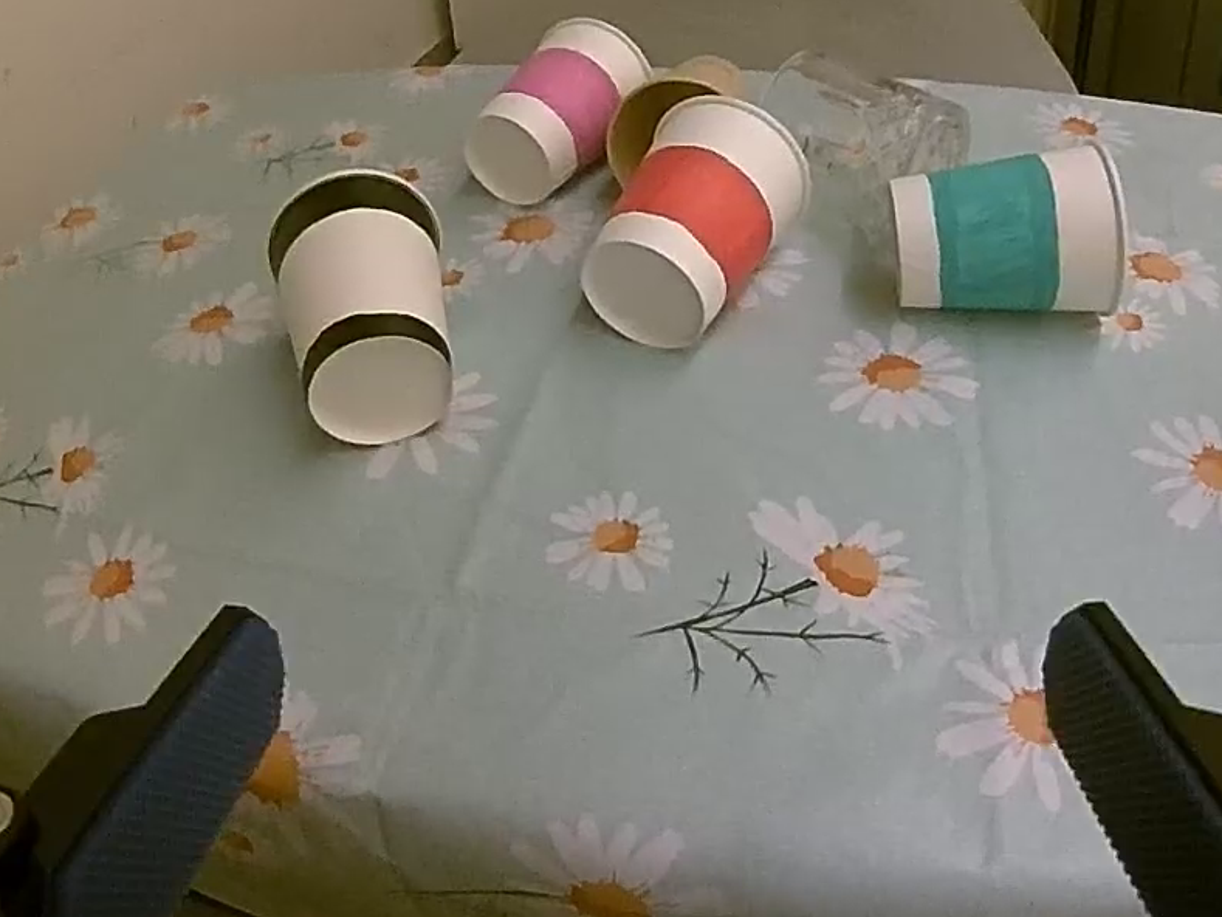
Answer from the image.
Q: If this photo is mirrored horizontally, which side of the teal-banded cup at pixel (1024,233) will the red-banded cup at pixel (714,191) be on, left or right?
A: Right
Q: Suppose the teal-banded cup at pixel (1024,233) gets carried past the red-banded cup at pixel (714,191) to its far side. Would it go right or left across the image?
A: Left
